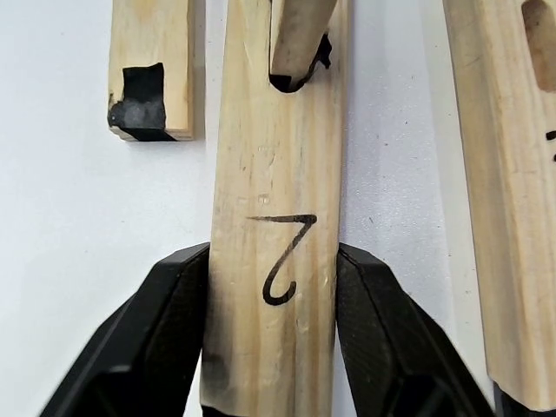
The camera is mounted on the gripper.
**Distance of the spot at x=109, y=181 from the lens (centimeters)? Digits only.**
10.4

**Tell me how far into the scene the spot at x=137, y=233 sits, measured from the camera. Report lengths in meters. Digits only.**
0.103

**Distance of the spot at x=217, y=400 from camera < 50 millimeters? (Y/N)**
N

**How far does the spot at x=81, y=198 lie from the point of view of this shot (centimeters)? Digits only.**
10.4

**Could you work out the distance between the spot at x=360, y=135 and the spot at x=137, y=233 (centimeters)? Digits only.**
9.3

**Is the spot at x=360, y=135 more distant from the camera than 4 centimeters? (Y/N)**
Y

